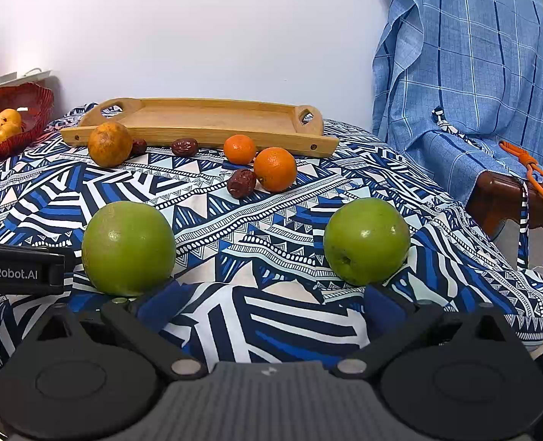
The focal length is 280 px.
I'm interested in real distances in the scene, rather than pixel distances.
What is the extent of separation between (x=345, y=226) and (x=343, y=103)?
65.8 cm

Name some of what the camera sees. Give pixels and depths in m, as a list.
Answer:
- blue checked cloth (464, 69): 0.535 m
- wooden chair (502, 199): 0.346 m

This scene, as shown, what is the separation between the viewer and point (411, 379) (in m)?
0.049

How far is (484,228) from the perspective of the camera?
39.3cm

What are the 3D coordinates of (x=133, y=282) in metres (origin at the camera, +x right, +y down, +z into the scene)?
(-0.070, 0.031, 0.129)

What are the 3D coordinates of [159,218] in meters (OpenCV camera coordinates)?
(-0.060, -0.001, 0.145)

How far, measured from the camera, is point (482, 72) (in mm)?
519

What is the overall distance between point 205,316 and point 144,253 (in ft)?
0.142

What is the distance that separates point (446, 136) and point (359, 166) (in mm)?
288

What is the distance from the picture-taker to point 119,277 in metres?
0.126

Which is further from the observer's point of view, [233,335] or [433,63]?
[433,63]

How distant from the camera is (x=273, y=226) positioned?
0.223 m

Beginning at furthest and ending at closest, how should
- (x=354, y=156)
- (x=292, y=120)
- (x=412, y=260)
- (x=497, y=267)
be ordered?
(x=292, y=120)
(x=354, y=156)
(x=497, y=267)
(x=412, y=260)

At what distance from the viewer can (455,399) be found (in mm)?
39

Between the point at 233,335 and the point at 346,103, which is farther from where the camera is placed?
the point at 346,103

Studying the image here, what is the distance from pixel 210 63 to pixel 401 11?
0.502 meters

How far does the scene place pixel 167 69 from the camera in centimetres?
63.4

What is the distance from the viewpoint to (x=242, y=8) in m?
0.564
